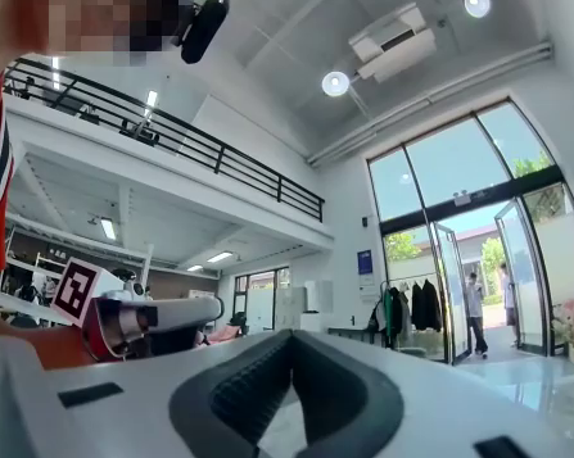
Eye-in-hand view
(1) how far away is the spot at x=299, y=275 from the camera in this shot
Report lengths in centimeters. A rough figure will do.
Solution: Around 388 cm.
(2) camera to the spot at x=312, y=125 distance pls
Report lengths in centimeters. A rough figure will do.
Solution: About 416 cm.
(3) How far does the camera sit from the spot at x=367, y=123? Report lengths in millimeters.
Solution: About 3111 mm.
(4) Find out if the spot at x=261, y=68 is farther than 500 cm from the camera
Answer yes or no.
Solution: no
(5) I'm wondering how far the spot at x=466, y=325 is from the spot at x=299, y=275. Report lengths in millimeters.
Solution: About 2973 mm, straight-line.
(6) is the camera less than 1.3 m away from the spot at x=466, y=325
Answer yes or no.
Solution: no
